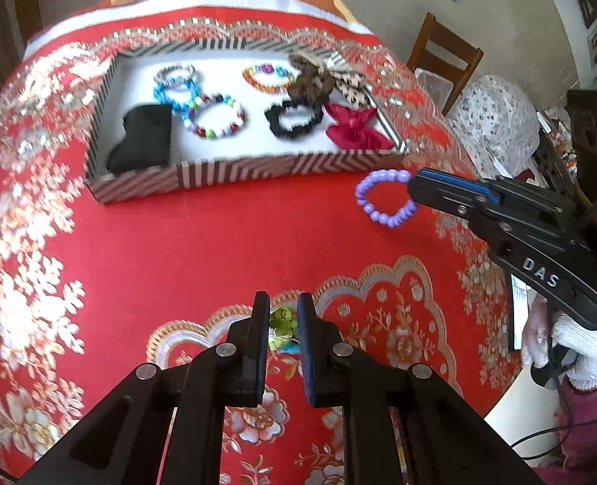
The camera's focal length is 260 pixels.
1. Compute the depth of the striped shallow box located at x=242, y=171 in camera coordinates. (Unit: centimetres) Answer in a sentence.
The depth of the striped shallow box located at x=242, y=171 is 21.4 centimetres.
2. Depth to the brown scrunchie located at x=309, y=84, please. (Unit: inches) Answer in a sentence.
Along the camera's viewing axis, the brown scrunchie located at x=309, y=84 is 11.2 inches out.
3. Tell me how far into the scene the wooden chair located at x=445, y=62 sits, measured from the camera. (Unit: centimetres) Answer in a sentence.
The depth of the wooden chair located at x=445, y=62 is 75.8 centimetres.
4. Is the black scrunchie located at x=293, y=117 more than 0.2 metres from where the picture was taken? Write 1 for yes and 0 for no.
1
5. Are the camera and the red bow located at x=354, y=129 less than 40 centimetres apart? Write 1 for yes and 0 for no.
1
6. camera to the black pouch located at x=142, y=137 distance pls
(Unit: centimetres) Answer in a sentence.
The distance from the camera to the black pouch located at x=142, y=137 is 16.1 centimetres.
